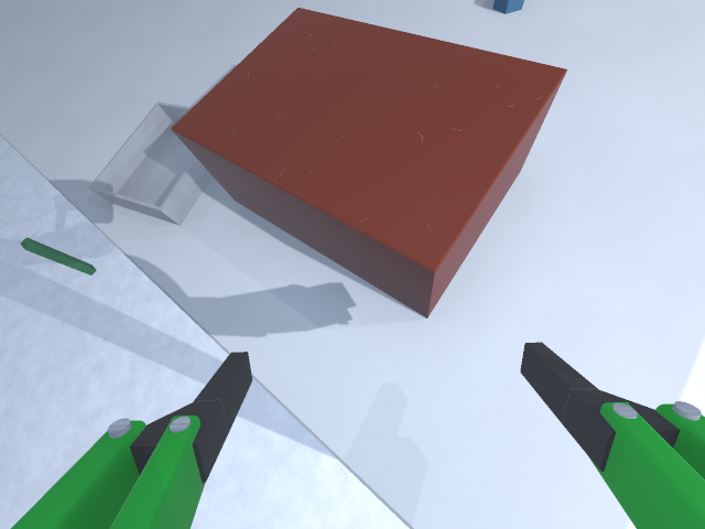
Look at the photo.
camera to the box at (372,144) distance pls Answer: ~6.0 in
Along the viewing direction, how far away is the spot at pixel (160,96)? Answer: ~13.2 in
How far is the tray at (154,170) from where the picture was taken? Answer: ~11.2 in
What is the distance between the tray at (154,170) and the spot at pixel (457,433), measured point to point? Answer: ~12.6 in
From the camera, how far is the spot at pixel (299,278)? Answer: ~8.5 in
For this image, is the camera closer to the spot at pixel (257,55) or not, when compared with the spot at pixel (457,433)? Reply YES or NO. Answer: NO
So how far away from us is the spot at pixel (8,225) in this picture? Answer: ~66.2 in
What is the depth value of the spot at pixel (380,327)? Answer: ~7.5 in
